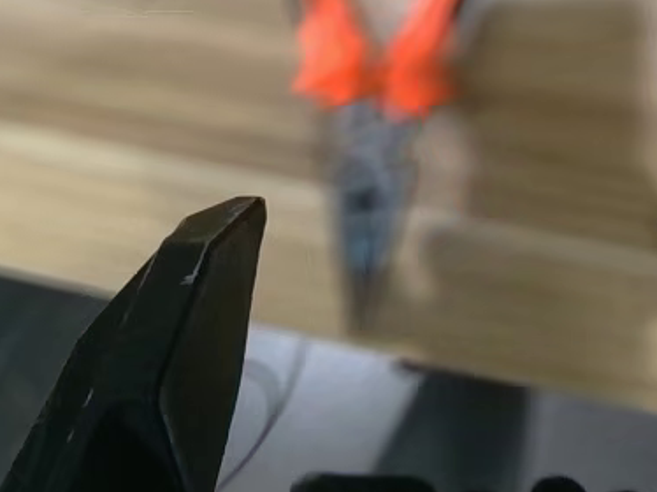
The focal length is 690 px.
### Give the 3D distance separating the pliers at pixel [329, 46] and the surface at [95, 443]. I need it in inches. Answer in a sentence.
In the real scene, the pliers at pixel [329, 46] and the surface at [95, 443] are separated by 6.0 inches, point to point.

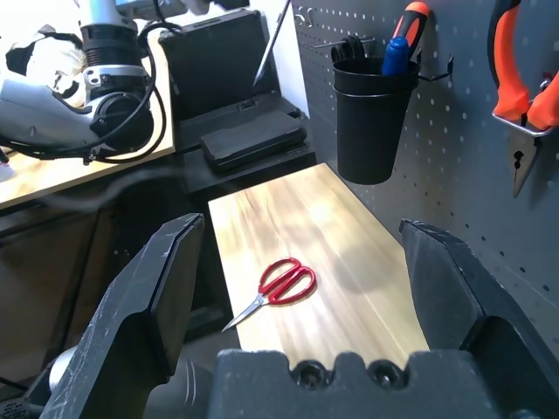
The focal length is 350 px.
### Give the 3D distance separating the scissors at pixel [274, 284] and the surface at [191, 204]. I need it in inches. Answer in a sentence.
In the real scene, the scissors at pixel [274, 284] and the surface at [191, 204] are separated by 22.0 inches, point to point.

